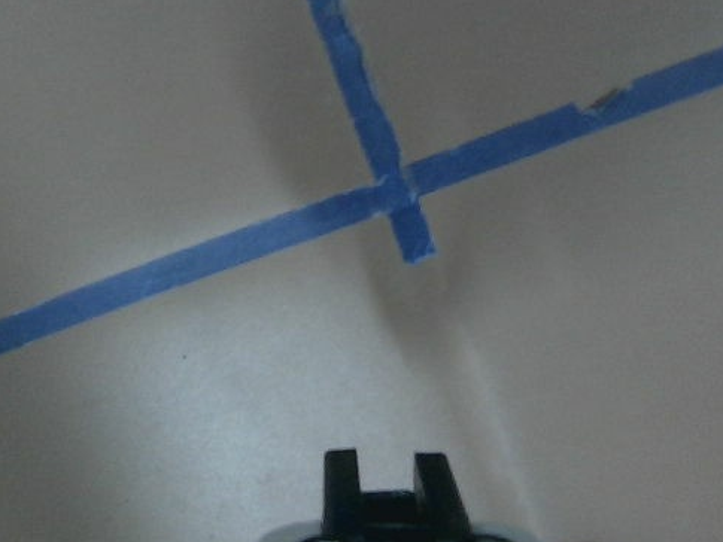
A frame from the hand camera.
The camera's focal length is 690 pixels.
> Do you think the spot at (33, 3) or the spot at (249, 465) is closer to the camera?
the spot at (33, 3)
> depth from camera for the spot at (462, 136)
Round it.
~20 centimeters
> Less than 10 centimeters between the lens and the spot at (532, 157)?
nope
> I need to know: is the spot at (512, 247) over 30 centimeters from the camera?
nope
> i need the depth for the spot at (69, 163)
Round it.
~20 centimeters
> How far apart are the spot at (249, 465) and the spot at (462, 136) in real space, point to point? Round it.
~12 centimeters
